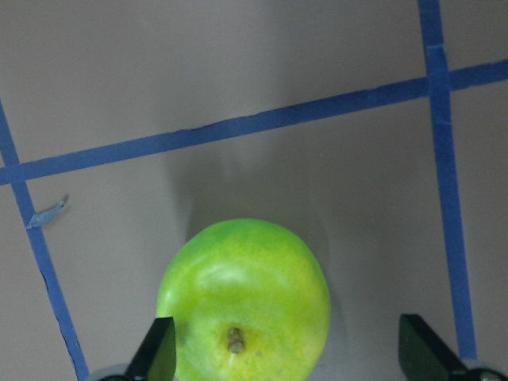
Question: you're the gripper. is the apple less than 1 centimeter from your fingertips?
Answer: nope

